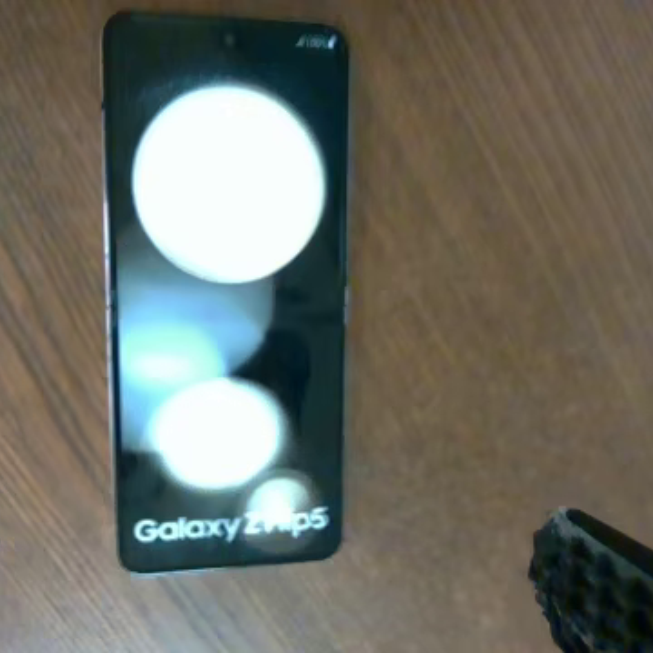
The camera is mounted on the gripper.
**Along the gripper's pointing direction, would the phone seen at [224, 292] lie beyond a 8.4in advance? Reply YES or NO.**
NO

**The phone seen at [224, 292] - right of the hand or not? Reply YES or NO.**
NO

